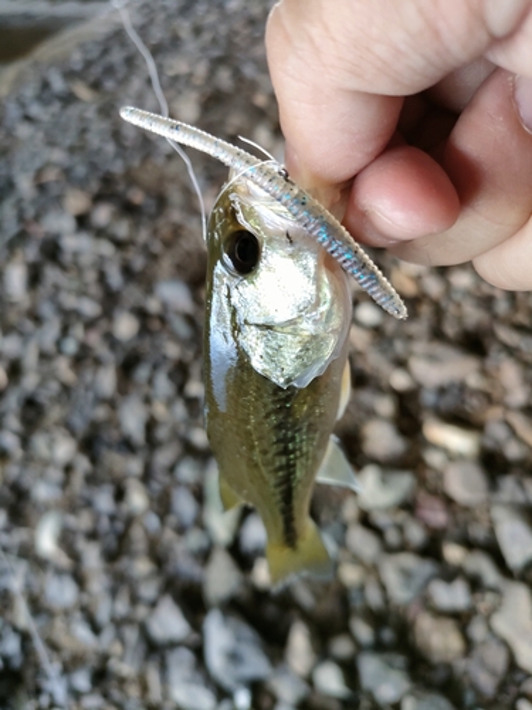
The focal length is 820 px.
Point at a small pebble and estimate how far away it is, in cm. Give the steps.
Position in the image: (439, 638)
Endpoints: (416, 616), (460, 656)
Apparent size = sqrt((460 - 416)^2 + (656 - 616)^2) = 59 px
Actual size ≈ 2.0 cm
Depth = focal length * actual size / apparent size = 820 * 2.0 / 59 = 27.8 cm
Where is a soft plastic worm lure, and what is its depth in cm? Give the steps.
Position in the image: (285, 198)
Endpoints: (126, 107), (405, 306)
Apparent size = sqrt((405 - 126)^2 + (306 - 107)^2) = 343 px
Actual size ≈ 7.2 cm
Depth = focal length * actual size / apparent size = 820 * 7.2 / 343 = 17.2 cm
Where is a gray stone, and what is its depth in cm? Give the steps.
Position in the image: (233, 652)
Endpoints: (209, 612), (251, 682)
Apparent size = sqrt((251 - 209)^2 + (682 - 612)^2) = 82 px
Actual size ≈ 2.8 cm
Depth = focal length * actual size / apparent size = 820 * 2.8 / 82 = 28.0 cm
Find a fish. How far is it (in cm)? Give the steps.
Position in the image: (275, 347)
Endpoints: (250, 155), (297, 572)
Apparent size = sqrt((297 - 250)^2 + (572 - 155)^2) = 420 px
Actual size ≈ 10.4 cm
Depth = focal length * actual size / apparent size = 820 * 10.4 / 420 = 20.3 cm
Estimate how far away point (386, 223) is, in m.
0.20
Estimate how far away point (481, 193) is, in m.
0.22
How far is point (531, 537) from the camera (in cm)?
28.3
